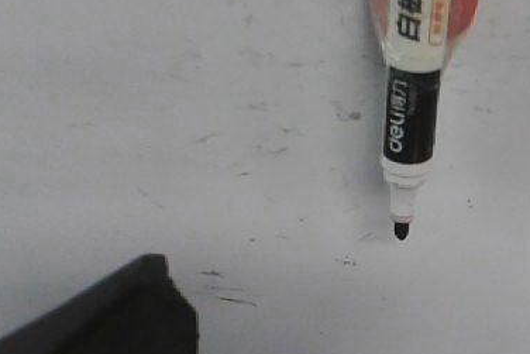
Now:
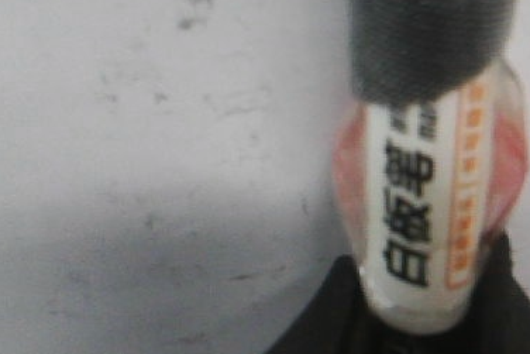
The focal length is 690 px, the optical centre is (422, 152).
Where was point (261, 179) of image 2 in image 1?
[322, 1]
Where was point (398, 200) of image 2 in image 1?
out of view
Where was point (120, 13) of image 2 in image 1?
out of view
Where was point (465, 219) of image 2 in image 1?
[440, 2]
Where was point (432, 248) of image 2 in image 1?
[422, 17]
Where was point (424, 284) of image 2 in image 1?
[417, 39]
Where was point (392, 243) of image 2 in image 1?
[402, 15]
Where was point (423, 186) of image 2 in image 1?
out of view
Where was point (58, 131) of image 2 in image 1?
out of view
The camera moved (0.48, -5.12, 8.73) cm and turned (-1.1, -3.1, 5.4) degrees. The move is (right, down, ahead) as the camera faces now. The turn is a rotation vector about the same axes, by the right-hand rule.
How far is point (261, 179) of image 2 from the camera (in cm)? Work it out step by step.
Same point in image 1: (322, 1)
Lens distortion: small
With the camera's turn undone = (322, 1) rotated by (1.1, 3.1, -5.4) degrees = (345, -4)
Shift in y = -4 - 179 = -183 px
Pixels from centre = -4 - 152 = -156 px
Depth = (focal length * move down - pixels from centre * move ahead) / shift = (690 * (-5.12) - (-156) * 8.73) / (-183) = (-3532.8 - (-1361.88)) / (-183) = -2170.92 / (-183) = 11.9 cm
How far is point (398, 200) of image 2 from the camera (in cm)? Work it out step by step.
Same point in image 1: out of view, so can't triangulate
Estimated depth: about 8.9 cm
